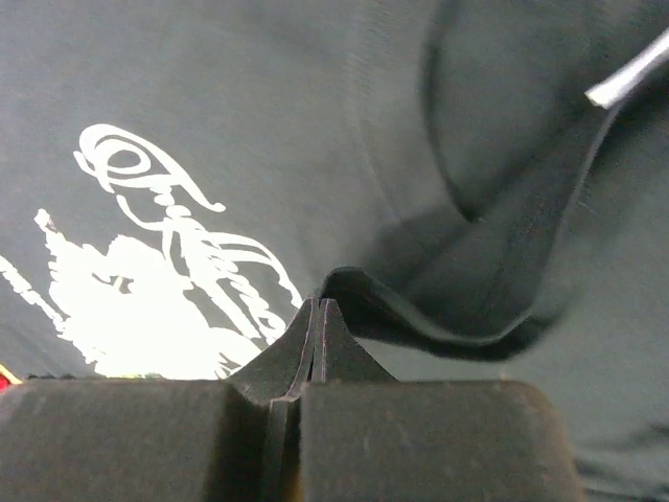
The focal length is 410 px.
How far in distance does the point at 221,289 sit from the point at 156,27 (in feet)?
0.454

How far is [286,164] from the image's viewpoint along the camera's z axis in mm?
178

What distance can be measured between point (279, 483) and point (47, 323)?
0.420 metres

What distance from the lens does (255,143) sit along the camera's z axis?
0.586 feet

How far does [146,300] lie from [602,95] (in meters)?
0.283

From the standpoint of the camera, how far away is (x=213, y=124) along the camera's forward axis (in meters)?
0.182

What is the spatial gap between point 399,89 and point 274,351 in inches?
3.90

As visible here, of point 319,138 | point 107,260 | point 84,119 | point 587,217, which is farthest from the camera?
point 107,260

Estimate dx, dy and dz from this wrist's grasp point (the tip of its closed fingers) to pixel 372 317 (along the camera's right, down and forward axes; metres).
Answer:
(0.020, 0.007, 0.019)

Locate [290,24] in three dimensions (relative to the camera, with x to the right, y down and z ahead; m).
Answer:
(-0.017, -0.081, 0.145)

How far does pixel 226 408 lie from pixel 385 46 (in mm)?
131

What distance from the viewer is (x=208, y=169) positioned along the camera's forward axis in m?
0.198

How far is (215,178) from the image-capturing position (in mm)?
199

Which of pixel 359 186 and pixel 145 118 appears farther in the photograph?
pixel 145 118

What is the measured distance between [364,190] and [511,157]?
57mm

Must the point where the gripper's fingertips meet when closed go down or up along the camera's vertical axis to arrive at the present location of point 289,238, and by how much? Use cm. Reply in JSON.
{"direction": "up", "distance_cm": 2.7}

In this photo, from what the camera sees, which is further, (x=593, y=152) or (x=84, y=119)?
(x=84, y=119)

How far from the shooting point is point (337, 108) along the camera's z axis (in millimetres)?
155

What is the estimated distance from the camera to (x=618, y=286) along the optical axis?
0.479 ft

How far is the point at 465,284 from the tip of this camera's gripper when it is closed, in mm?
61

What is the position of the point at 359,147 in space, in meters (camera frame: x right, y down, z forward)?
(0.008, -0.041, 0.160)

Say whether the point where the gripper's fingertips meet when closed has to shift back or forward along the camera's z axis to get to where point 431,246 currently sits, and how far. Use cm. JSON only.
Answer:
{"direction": "forward", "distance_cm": 2.1}

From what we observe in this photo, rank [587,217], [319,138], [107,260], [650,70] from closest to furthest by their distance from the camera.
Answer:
[650,70] < [587,217] < [319,138] < [107,260]

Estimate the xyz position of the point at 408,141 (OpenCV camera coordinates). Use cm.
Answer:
(2.6, -4.1, 15.0)

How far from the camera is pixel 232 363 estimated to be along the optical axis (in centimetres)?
28.6

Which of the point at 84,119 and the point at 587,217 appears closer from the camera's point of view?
the point at 587,217

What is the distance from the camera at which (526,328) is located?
0.540ft
